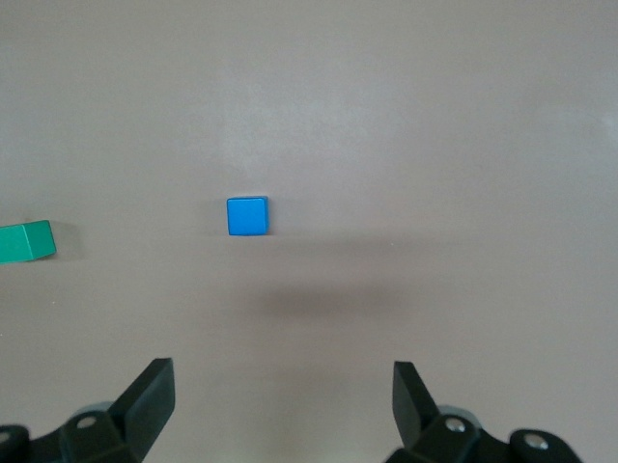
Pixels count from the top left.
If we only count the gripper's forward direction, how far is the blue block at (247, 212) from the fingertips, in cm? Answer: 33.8 cm
Determine the lateral and vertical displacement of the end effector required to align it with the blue block at (247, 212) in the tool frame. [cm] Answer: 7.0 cm to the left, 4.8 cm up
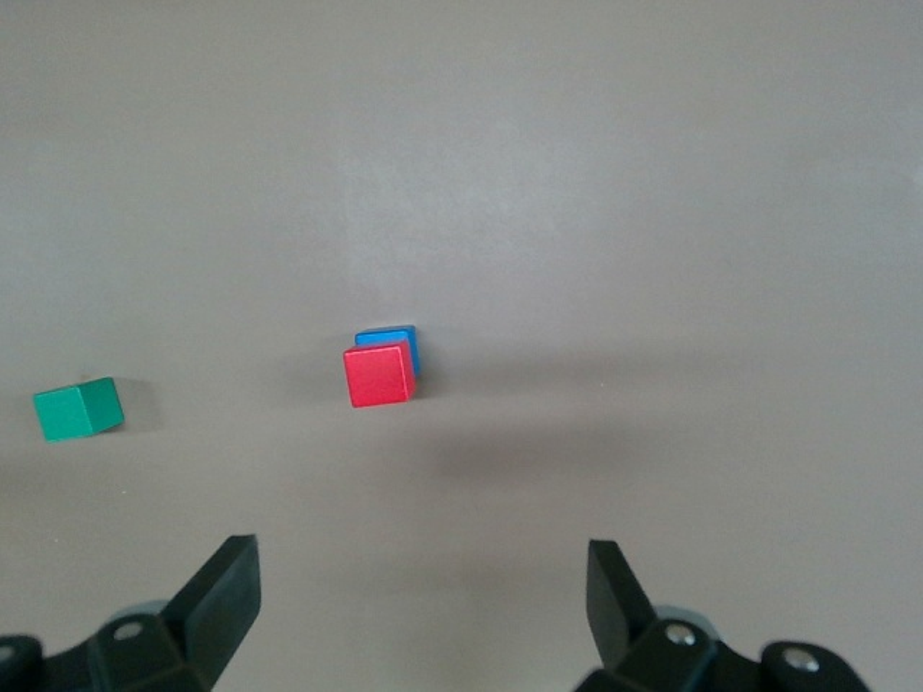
If we only count the gripper's forward direction, how far is the red block from the fingertips, in cm? Answer: 30.4 cm
Determine the lateral and vertical displacement of the end effector required to align it with the red block in the tool frame. [cm] Answer: 5.7 cm to the left, 0.8 cm up
